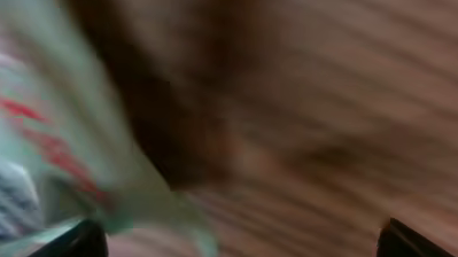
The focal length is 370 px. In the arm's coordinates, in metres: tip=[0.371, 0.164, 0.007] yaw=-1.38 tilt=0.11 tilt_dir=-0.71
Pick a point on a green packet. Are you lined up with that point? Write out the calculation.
Green packet: pixel (9, 156)
Going straight down, the gripper lands at: (236, 211)
Offset right in the image ≈ -0.058 m
Offset up in the image ≈ 0.019 m
Image right, in the arm's axes = (cos(yaw), sin(yaw)) = (cos(-1.38), sin(-1.38)) = (0.190, -0.982)
Image up, in the arm's axes = (-sin(yaw), cos(yaw)) = (0.982, 0.190)
Move = offset right · image right + offset up · image up = -0.058 · (0.190, -0.982) + 0.019 · (0.982, 0.190) = (0.008, 0.061) m
Goal = tip + move = (0.371, 0.164) + (0.008, 0.061) = (0.379, 0.225) m
Distance to move = √(0.008² + 0.061²) = 0.062 m
Lined up (within 0.02 m)? 0.062 ≥ 0.02, so no
